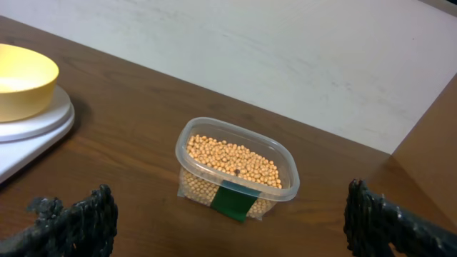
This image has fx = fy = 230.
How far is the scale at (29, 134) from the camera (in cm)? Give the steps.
Physical size ≈ 4.2 cm
Edges: (20, 120), (43, 151)
Apparent size = sqrt((43 - 20)^2 + (151 - 120)^2) = 39 px
Depth = focal length * physical size / apparent size = 230 * 4.2 / 39 = 24.8 cm
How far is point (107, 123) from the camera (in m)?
0.369
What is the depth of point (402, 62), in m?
0.577
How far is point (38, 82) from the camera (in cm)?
29.7
